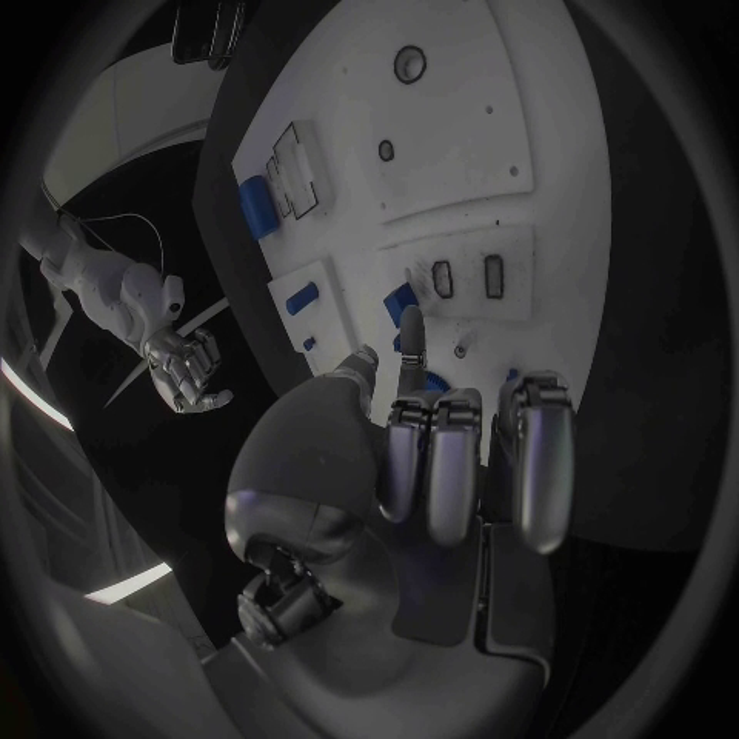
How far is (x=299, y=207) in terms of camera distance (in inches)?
6.72

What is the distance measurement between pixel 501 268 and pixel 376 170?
10.3 cm

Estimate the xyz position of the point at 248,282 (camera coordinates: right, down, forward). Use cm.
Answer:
(-26.5, -15.1, 38.8)

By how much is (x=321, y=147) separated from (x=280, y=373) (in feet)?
1.541

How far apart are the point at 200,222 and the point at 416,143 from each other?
2.076 feet

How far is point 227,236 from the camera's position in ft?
1.148

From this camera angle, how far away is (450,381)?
7.80 inches

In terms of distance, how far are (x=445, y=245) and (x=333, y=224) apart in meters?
0.114

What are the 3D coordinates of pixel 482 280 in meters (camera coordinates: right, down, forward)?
(0.074, -0.048, 0.124)

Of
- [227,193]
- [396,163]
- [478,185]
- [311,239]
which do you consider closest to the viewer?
[478,185]

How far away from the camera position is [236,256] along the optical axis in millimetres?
364

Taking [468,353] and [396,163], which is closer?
[396,163]

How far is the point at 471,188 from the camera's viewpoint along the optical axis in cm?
9.8

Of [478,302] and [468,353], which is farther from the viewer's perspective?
[468,353]

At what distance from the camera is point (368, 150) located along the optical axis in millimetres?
119

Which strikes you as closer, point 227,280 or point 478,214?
point 478,214

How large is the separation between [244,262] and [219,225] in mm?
117

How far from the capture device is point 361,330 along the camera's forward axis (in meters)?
0.241

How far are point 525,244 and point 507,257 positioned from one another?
1.4cm

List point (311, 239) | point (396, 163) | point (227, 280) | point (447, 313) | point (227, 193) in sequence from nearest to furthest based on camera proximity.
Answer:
point (396, 163) < point (447, 313) < point (311, 239) < point (227, 193) < point (227, 280)

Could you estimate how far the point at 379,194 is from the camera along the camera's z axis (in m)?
0.135

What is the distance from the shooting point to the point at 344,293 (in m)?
0.226

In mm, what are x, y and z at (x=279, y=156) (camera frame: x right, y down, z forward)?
(-88, -163, 148)
